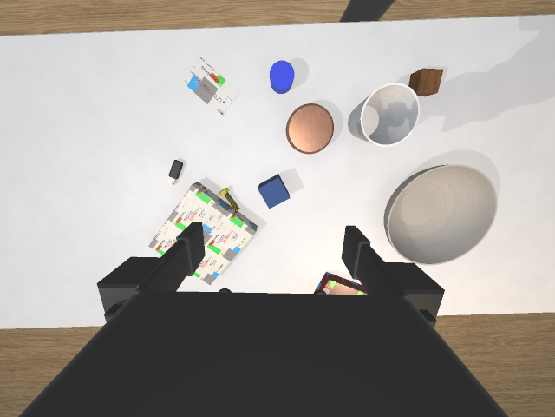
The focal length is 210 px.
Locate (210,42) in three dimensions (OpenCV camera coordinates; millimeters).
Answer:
(-115, -285, 357)

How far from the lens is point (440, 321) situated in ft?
4.587

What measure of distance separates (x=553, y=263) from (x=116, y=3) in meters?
1.693

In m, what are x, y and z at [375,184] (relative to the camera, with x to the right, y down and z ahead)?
(0.206, -0.050, 0.435)

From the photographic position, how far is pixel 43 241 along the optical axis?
1.549 feet

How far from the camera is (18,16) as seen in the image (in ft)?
2.877

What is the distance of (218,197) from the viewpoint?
0.436 meters

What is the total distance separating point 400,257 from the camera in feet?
1.607

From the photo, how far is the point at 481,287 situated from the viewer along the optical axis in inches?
20.38

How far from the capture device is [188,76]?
372mm

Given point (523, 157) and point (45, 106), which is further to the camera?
point (523, 157)

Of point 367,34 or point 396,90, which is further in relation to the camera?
point 367,34

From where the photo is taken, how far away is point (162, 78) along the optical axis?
1.225 feet

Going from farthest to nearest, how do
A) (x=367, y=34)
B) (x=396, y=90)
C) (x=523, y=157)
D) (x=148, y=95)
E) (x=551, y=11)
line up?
1. (x=551, y=11)
2. (x=523, y=157)
3. (x=148, y=95)
4. (x=367, y=34)
5. (x=396, y=90)

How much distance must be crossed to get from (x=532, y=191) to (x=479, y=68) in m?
0.289

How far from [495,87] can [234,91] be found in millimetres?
477

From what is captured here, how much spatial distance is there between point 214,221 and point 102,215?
0.255m
